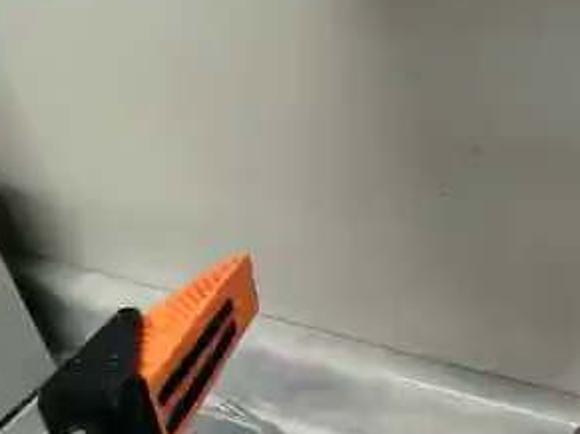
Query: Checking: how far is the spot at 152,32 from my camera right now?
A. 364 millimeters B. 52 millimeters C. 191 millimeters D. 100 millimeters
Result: A.
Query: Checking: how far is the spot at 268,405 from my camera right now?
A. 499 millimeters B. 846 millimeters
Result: A.
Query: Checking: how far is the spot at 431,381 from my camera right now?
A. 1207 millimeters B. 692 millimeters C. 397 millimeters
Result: C.
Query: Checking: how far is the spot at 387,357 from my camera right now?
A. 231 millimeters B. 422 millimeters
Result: B.
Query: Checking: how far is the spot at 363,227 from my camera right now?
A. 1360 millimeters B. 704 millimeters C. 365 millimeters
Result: C.
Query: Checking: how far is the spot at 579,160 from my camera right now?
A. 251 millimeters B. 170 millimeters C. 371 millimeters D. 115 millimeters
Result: A.
